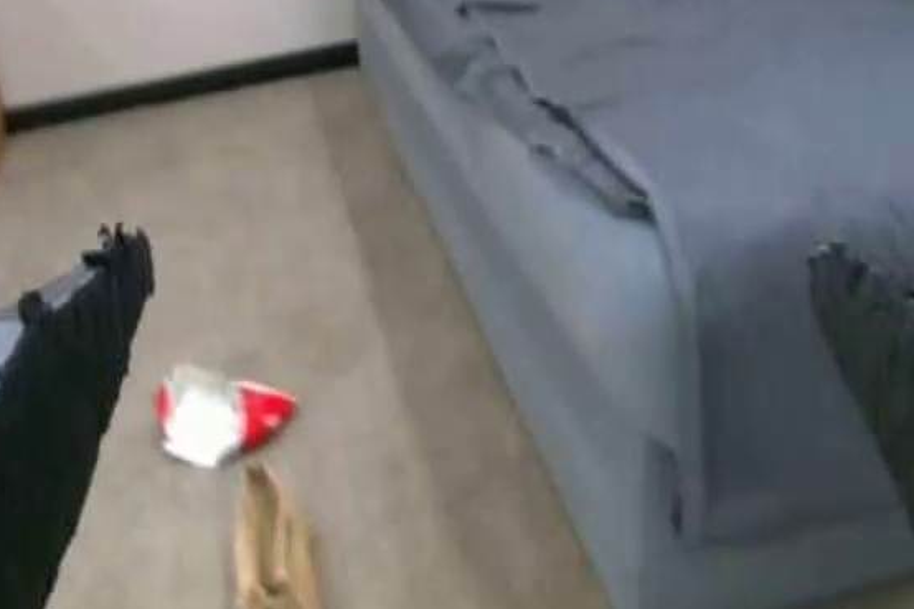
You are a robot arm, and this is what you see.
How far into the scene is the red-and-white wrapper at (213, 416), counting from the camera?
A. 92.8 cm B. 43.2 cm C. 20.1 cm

A

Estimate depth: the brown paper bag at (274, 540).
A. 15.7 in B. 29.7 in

B

